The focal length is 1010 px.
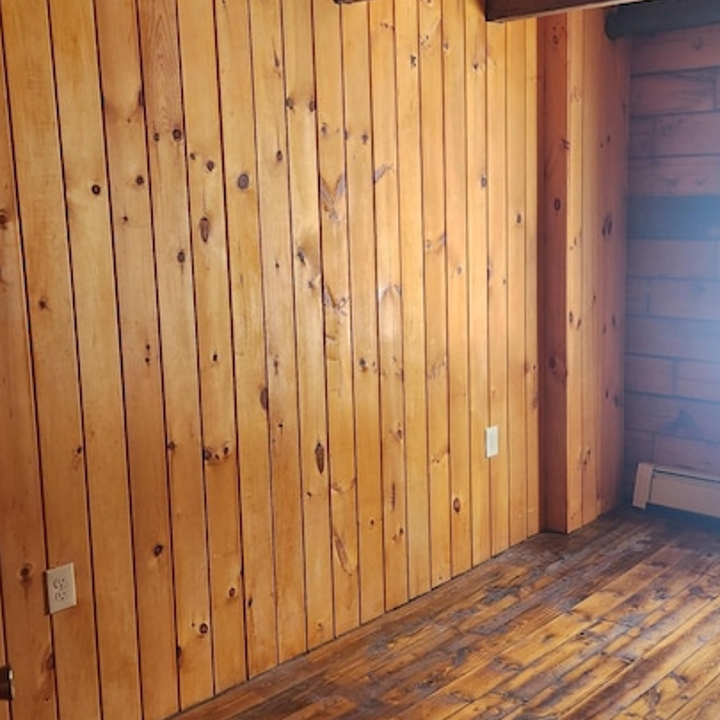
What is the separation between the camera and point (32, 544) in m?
2.63

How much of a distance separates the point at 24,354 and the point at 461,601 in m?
1.88

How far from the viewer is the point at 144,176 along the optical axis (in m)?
2.80

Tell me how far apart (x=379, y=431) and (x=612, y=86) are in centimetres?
192

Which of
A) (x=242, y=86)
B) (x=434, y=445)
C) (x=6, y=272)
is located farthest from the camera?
(x=434, y=445)

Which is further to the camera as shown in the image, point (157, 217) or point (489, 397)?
point (489, 397)

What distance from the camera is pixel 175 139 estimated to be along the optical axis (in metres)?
2.86

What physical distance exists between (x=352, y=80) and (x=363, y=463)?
129cm

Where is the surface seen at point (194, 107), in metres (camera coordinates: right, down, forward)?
(-0.47, -0.72, 2.89)

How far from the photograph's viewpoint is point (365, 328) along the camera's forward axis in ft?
11.3

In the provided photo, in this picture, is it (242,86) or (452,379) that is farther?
(452,379)

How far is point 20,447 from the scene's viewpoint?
102 inches

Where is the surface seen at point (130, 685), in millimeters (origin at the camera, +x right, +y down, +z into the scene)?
(-644, 917, 2881)

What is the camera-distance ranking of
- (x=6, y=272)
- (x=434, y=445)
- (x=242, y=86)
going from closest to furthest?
(x=6, y=272)
(x=242, y=86)
(x=434, y=445)

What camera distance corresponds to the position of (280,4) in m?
3.09

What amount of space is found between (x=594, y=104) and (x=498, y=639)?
2.26m

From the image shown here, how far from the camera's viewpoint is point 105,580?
9.20ft

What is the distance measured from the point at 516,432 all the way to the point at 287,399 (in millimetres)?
1348

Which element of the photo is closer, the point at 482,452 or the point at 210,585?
the point at 210,585

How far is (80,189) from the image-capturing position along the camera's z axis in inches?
105

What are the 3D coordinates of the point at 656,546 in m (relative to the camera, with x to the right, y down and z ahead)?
(1.26, 0.79, 4.18)

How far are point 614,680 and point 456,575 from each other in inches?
38.6

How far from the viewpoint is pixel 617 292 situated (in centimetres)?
454
